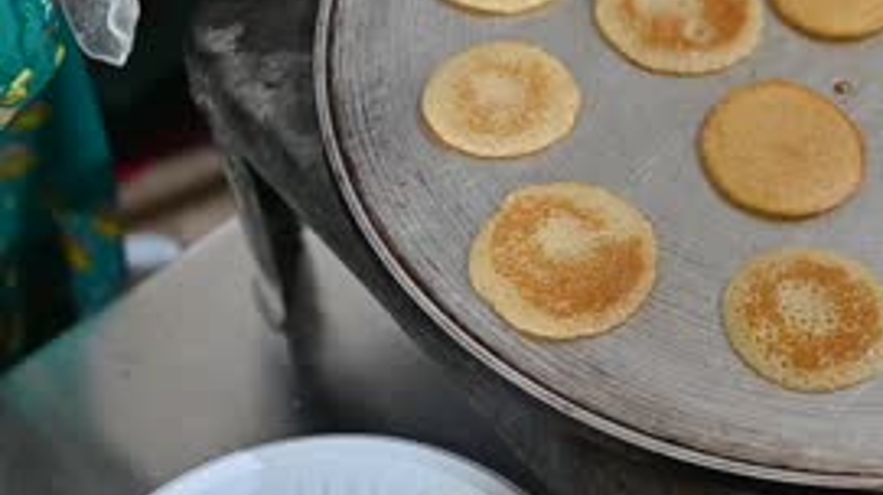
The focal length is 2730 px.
Give your best guess for how wide the mini pancake at pixel 565,262 is. Measure in cm. Just the number.
Answer: 8.0
Camera-to-mini pancake at pixel 565,262 range in cm? Just the number.
Answer: 117.0
